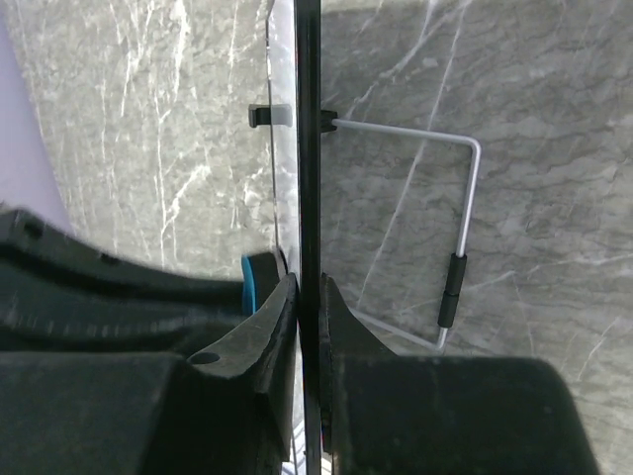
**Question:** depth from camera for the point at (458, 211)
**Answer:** Roughly 24.4 centimetres

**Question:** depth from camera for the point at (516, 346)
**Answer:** Roughly 24.9 centimetres

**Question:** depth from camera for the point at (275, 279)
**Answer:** Roughly 18.8 centimetres

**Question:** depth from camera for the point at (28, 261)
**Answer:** Roughly 14.9 centimetres

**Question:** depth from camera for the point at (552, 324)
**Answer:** Roughly 23.0 centimetres

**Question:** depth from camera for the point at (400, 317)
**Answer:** Roughly 30.1 centimetres

